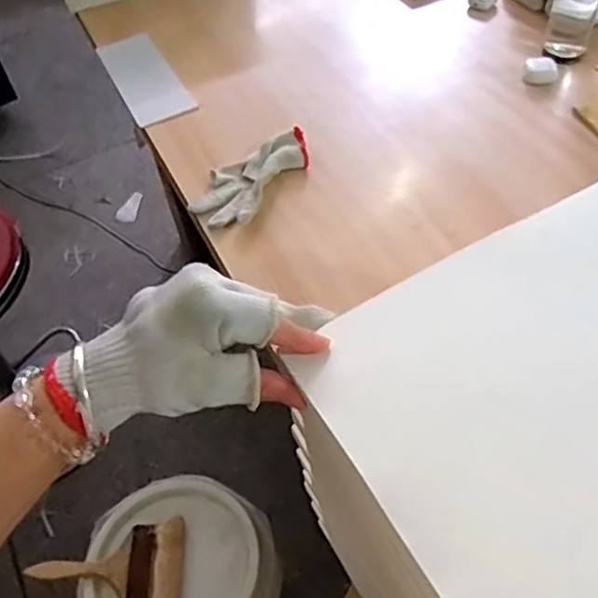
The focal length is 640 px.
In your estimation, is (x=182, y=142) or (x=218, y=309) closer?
(x=218, y=309)

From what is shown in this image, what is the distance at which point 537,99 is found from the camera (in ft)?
3.169

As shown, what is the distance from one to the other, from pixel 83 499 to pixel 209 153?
0.927 m

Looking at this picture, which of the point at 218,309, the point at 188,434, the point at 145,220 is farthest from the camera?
the point at 145,220

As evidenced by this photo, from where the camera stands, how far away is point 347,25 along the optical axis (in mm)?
1166

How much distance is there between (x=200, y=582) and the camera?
90.9 centimetres

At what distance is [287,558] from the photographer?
1.460 meters

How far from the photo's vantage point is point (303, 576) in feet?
4.672

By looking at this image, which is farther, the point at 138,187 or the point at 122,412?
the point at 138,187

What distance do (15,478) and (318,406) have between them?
0.161 metres

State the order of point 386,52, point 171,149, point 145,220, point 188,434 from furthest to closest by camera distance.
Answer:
point 145,220
point 188,434
point 386,52
point 171,149

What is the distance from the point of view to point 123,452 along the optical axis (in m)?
1.506

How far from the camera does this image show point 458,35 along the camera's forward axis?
1.094 meters

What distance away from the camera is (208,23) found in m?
1.287

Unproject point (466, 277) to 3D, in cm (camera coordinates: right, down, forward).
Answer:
(9.8, -1.2, 37.1)

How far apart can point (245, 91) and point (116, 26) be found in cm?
37.8

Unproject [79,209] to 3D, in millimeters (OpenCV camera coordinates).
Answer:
(-723, -295, 2119)

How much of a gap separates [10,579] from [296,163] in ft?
3.215

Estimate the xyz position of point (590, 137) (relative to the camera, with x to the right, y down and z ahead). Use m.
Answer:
(0.408, -0.225, 0.887)

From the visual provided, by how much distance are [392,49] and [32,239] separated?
1.434m

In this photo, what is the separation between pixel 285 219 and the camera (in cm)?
83.1

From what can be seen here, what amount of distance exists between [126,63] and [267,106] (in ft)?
0.914

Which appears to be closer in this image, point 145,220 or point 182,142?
point 182,142
